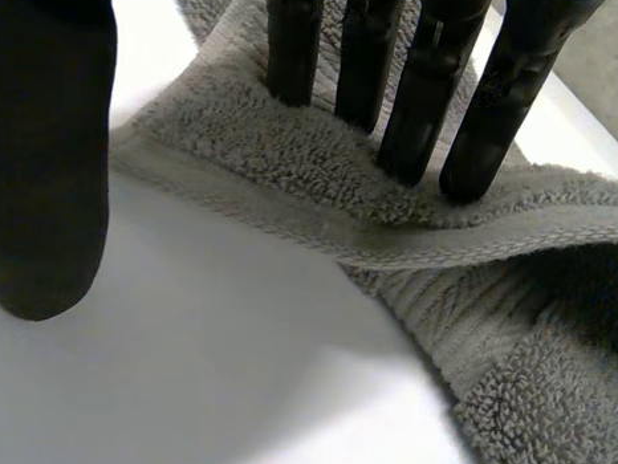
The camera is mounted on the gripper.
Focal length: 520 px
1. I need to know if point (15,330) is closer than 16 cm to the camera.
Yes
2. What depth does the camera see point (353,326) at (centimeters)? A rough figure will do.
Approximately 13 cm.
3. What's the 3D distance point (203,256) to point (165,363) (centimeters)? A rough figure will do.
It comes to 3 cm.
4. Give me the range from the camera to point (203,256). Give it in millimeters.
Depth: 117 mm.
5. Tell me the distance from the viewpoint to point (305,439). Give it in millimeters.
106 mm, roughly.
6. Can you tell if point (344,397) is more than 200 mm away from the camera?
No
